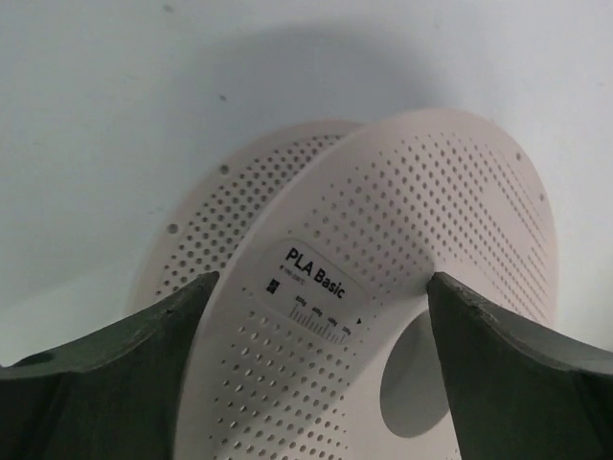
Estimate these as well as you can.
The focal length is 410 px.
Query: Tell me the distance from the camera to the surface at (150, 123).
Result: 148 millimeters
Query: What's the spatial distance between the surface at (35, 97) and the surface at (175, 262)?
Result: 70 millimeters
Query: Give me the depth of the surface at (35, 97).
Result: 129 millimeters
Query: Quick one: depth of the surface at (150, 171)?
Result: 151 millimeters
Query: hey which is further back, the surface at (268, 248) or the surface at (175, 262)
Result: the surface at (175, 262)
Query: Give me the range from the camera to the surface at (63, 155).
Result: 136 millimeters
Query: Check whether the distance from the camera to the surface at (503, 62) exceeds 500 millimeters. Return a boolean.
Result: false
